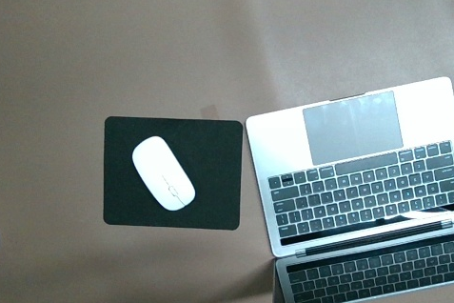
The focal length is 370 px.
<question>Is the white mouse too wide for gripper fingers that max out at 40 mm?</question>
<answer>Yes</answer>
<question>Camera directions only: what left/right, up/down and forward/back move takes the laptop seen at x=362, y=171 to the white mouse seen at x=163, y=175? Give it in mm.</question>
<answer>286 mm to the left; 7 mm down; 12 mm back</answer>
